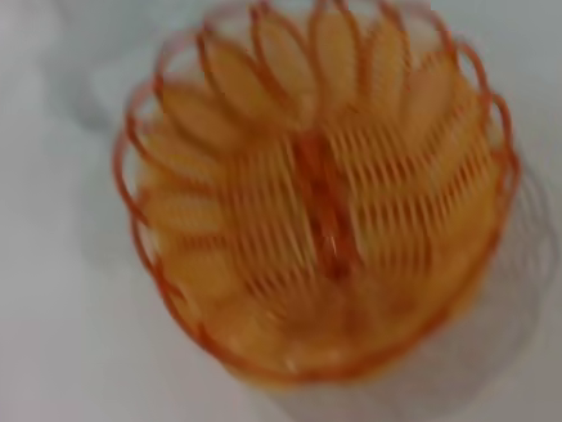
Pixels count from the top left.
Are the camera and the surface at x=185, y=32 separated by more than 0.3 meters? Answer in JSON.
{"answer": true}
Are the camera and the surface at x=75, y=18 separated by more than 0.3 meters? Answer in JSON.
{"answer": true}
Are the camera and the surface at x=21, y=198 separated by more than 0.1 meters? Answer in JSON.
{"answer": true}
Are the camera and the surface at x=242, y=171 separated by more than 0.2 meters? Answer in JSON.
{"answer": true}
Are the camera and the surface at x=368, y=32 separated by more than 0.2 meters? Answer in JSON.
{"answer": true}
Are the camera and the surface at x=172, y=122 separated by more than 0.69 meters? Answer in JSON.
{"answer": false}
